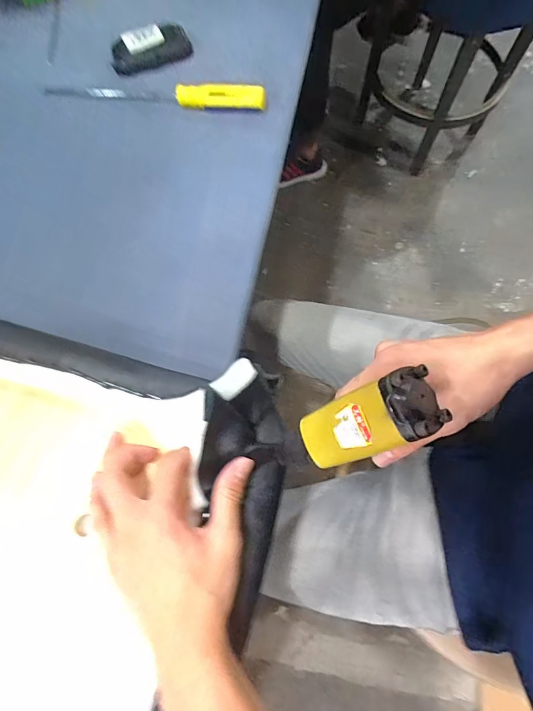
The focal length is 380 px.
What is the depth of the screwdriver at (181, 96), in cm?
50.4
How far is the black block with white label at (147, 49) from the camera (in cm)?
52.6
